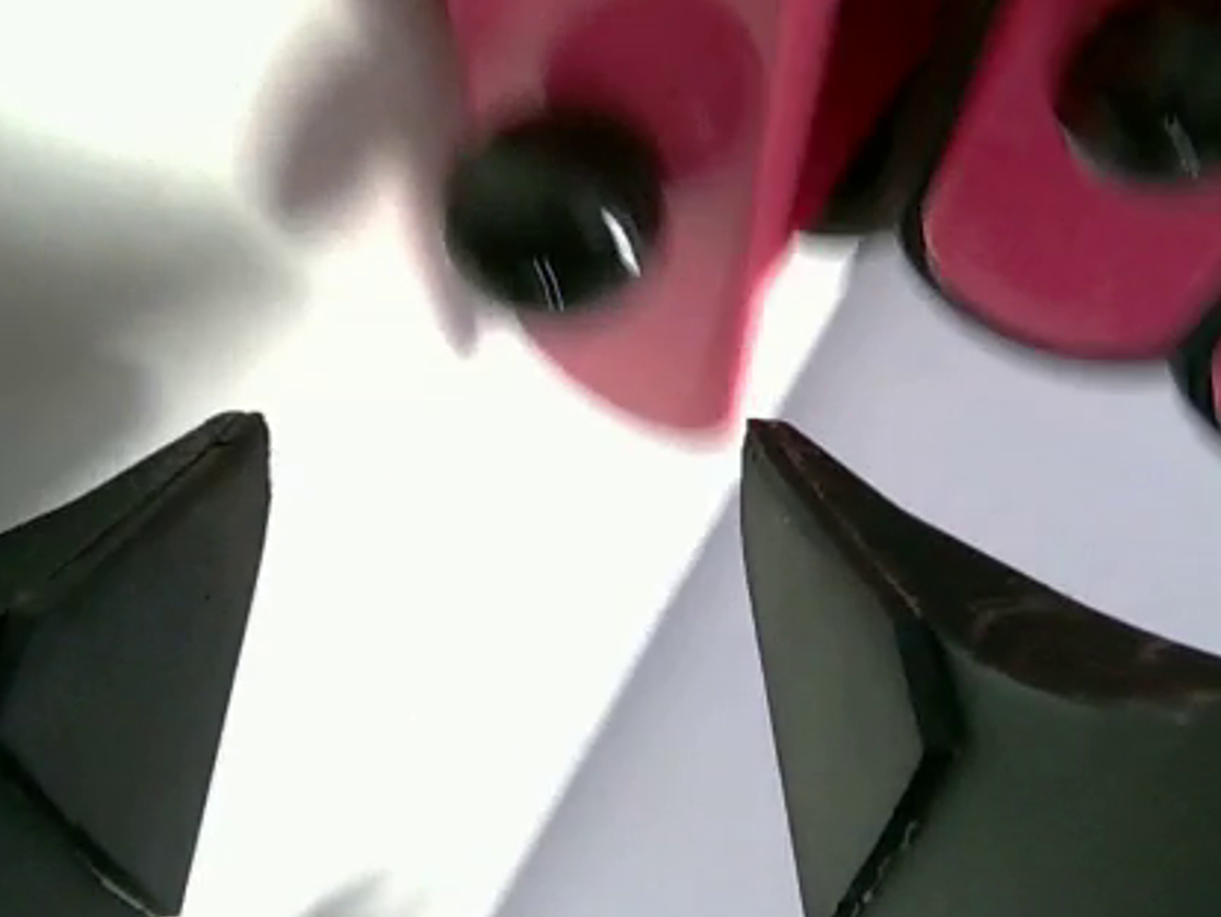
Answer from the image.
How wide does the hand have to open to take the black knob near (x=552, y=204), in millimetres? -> 27 millimetres.
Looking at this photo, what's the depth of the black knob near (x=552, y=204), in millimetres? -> 142 millimetres.
